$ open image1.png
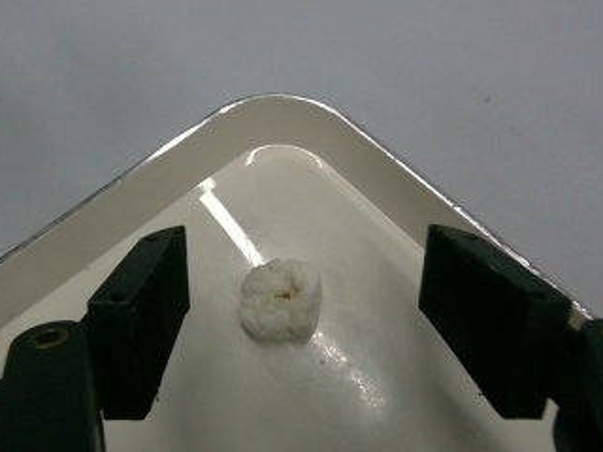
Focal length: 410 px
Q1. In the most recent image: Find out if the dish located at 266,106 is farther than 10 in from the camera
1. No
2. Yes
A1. 1

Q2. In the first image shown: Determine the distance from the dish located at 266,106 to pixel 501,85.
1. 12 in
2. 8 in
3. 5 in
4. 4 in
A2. 4

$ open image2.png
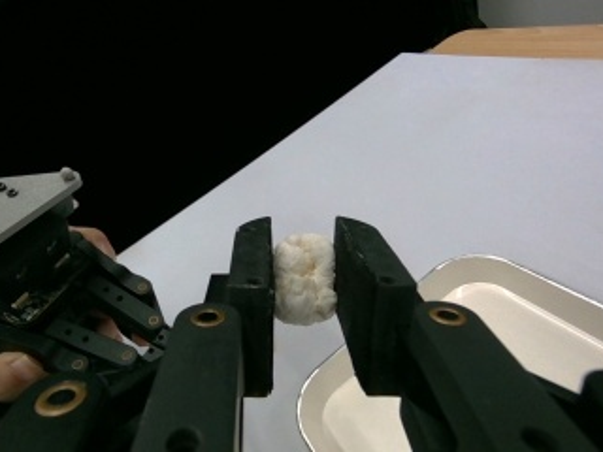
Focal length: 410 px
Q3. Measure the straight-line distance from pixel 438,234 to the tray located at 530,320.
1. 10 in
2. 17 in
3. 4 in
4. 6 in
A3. 3

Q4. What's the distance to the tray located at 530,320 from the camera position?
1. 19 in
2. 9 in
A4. 2

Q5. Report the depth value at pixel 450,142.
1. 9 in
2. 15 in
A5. 2

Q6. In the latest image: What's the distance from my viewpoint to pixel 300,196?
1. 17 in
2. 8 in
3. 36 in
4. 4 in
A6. 1

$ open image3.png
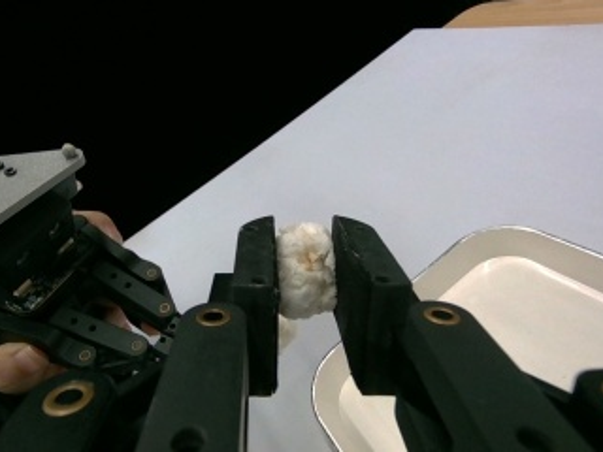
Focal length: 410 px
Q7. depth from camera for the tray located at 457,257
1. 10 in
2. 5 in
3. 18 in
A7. 1

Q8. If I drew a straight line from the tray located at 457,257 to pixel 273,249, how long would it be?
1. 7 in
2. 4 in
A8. 1

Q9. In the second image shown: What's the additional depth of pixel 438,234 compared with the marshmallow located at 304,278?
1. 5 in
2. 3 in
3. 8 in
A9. 3

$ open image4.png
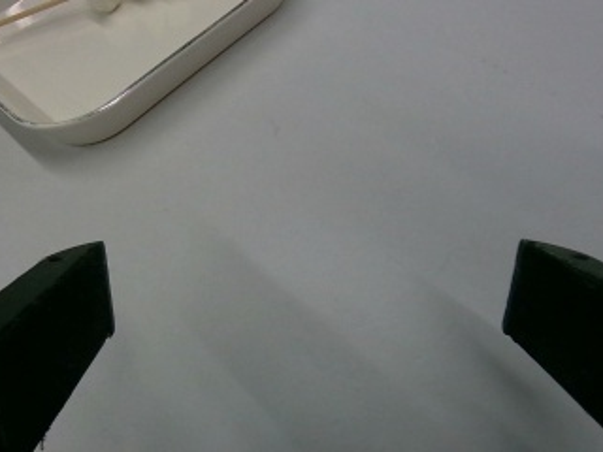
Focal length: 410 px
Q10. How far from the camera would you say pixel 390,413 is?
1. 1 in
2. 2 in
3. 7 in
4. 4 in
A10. 4

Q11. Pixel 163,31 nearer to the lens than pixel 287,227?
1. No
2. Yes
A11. 1

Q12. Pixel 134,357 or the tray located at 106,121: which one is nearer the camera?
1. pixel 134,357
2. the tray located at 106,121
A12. 1

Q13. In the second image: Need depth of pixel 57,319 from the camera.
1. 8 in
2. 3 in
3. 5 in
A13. 1

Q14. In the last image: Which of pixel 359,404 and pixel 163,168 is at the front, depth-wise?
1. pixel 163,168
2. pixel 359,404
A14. 2

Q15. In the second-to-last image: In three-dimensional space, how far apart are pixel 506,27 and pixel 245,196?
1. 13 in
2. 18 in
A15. 1

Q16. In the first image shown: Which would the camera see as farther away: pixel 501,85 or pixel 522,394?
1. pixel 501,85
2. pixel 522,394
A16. 1

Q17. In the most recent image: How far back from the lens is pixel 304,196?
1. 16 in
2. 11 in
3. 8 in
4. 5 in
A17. 4

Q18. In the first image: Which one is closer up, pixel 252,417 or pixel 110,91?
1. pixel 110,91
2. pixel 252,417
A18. 2

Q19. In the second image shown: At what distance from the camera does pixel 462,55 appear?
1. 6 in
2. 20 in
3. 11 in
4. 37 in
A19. 2

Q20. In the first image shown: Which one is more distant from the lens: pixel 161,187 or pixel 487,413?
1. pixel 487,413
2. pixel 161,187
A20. 2

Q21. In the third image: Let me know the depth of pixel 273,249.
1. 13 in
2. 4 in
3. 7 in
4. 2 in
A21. 2

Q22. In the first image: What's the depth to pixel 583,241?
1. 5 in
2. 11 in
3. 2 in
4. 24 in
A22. 1

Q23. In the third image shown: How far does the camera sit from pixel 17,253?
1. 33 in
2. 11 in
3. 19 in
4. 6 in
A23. 4

